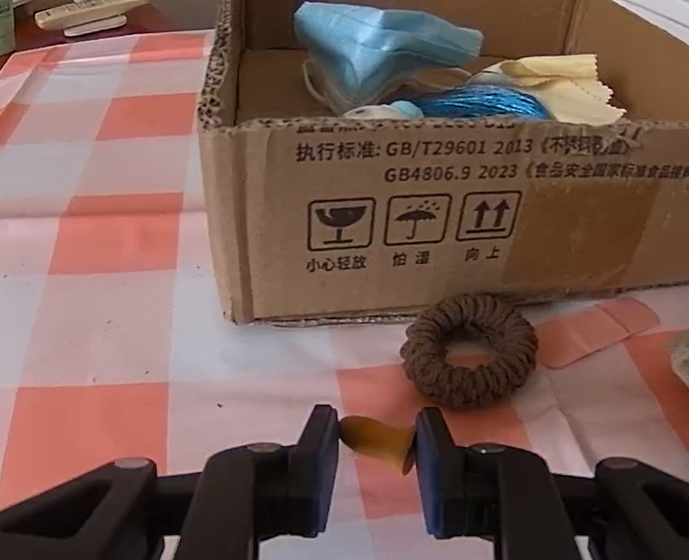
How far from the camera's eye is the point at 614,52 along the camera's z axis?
0.352 meters

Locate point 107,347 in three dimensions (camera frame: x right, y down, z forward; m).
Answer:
(-0.083, 0.023, 0.199)

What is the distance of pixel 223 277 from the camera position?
0.192 m

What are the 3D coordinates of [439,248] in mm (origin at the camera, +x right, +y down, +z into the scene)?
(31, -10, 195)

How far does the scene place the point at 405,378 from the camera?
0.196 metres

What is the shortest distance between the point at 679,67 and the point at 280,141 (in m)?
0.256

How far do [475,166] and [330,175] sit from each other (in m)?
0.043

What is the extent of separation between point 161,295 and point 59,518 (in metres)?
0.149

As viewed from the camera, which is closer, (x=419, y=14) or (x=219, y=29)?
(x=219, y=29)

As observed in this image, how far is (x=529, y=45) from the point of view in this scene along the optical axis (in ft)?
1.315

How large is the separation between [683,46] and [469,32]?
124 millimetres

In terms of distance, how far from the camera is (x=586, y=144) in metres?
0.177

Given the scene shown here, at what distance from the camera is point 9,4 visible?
527 millimetres

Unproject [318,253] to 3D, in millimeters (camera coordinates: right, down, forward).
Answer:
(-8, -8, 188)

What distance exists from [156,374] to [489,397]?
10.8cm

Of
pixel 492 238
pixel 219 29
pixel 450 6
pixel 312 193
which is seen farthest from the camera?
pixel 450 6

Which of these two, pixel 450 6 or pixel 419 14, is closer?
pixel 419 14

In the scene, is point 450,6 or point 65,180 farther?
point 450,6

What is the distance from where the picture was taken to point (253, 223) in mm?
176

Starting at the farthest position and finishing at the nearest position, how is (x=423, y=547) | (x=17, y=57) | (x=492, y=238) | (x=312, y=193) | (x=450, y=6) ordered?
1. (x=17, y=57)
2. (x=450, y=6)
3. (x=492, y=238)
4. (x=312, y=193)
5. (x=423, y=547)

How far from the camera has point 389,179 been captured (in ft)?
0.569

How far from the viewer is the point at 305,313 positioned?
204 millimetres

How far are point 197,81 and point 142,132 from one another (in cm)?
7.2
